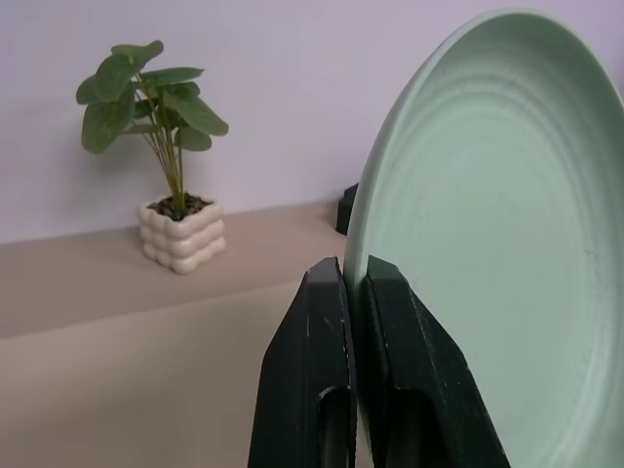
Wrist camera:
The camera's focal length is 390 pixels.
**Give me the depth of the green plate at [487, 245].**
14.2 centimeters

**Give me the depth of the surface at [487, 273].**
14.1 centimeters

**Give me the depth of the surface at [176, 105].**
41.7 centimeters

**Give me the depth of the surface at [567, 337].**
17.4 centimeters

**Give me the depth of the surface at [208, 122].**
44.6 centimeters

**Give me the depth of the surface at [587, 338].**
18.0 centimeters

